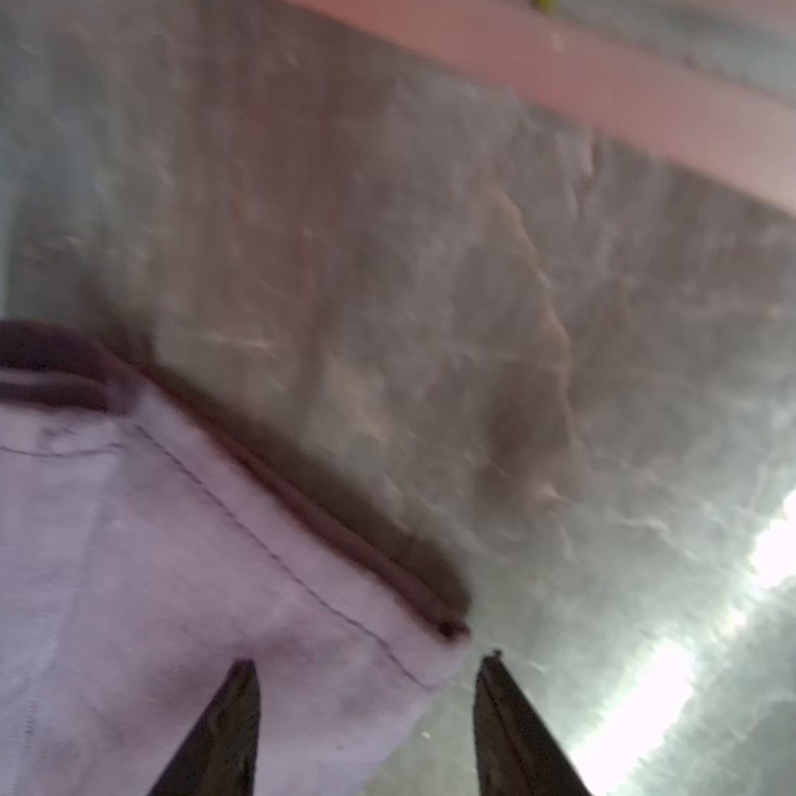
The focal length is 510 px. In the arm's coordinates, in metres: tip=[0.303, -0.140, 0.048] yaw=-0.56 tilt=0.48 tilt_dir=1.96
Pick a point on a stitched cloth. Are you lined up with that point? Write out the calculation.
Stitched cloth: pixel (62, 559)
Where the gripper would land: (404, 623)
Offset right in the image ~ -0.101 m
Offset up in the image ~ -0.001 m
Image right, in the arm's axes = (cos(yaw), sin(yaw)) = (cos(-0.56), sin(-0.56)) = (0.847, -0.531)
Image up, in the arm's axes = (-sin(yaw), cos(yaw)) = (0.531, 0.847)
Move = offset right * image right + offset up * image up = -0.101 * (0.847, -0.531) + (-0.001) * (0.531, 0.847) = (-0.086, 0.053) m
Target = tip + move = (0.303, -0.140) + (-0.086, 0.053) = (0.217, -0.087) m
Distance to move = sqrt((-0.086)**2 + 0.053**2) = 0.101 m
Lined up (within 0.02 m)? 0.101 >= 0.02, so no
